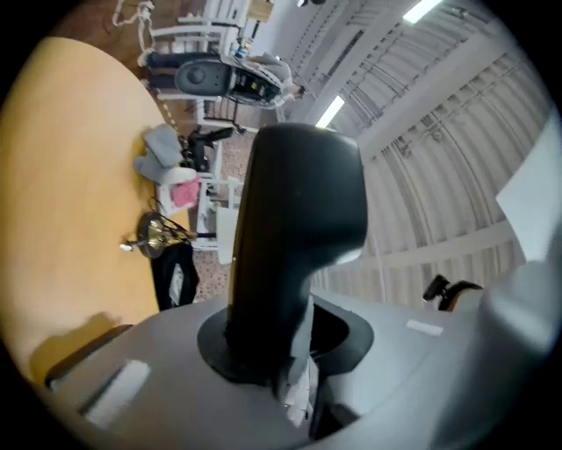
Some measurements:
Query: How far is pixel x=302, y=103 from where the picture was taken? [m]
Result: 3.19 m
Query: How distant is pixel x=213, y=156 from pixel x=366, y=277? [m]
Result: 3.32 m
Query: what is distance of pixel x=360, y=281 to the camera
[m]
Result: 1.91 m
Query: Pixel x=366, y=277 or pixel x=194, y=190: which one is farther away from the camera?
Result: Pixel x=366, y=277
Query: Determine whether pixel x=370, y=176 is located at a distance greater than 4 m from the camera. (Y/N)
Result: N
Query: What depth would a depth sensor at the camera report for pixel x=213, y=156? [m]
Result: 2.07 m
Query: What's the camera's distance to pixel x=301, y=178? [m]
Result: 0.05 m
